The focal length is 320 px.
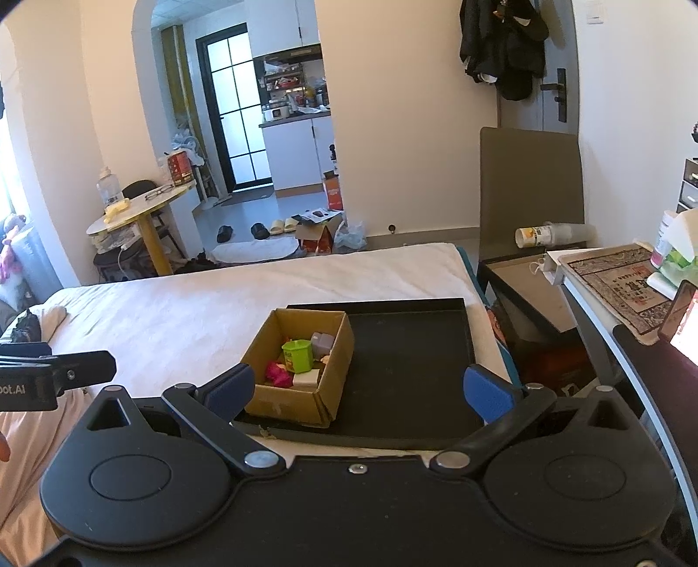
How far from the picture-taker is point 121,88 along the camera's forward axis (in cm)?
123.5

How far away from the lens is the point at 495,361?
1.695 ft

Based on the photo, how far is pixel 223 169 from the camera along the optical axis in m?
3.003

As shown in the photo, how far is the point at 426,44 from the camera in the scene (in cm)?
120.5

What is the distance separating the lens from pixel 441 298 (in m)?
0.648

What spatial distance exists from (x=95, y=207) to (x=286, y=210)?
4.842 feet

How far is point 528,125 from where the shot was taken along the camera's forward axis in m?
1.118

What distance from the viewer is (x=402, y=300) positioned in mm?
665

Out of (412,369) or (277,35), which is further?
(277,35)

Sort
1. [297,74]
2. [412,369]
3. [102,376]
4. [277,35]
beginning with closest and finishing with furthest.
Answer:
[102,376], [412,369], [277,35], [297,74]

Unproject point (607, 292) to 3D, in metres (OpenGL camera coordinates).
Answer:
(0.305, -0.004, -0.315)

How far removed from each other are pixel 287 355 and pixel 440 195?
1413 mm

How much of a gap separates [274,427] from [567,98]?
1209 millimetres

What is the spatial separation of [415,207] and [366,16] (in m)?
1.058

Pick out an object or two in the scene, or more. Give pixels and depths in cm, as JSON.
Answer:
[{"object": "green tub", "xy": [297, 354], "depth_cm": 52.7}, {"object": "box", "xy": [301, 392], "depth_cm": 41.0}, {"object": "bare tray floor", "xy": [410, 370], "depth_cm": 54.4}]

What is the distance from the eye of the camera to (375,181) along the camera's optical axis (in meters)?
1.641

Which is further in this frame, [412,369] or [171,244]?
[171,244]

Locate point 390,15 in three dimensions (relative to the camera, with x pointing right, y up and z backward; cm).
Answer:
(14.9, 128.2, -112.5)
